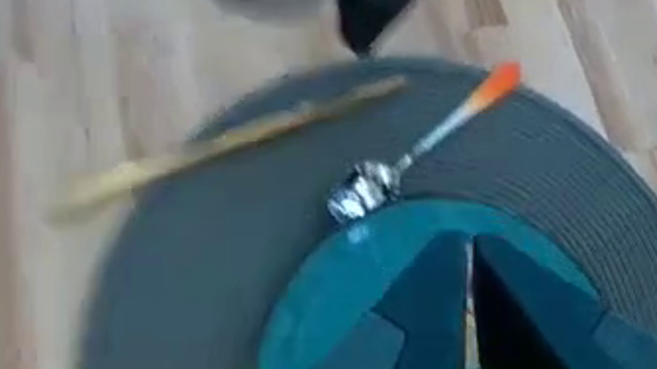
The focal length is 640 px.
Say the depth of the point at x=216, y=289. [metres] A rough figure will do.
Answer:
0.34
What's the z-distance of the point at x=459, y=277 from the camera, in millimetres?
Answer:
84
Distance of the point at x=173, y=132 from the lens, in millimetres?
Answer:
367
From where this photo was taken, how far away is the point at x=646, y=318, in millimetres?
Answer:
374
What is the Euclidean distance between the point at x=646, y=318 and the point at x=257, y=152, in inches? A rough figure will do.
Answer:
10
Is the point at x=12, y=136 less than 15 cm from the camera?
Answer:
Nope.
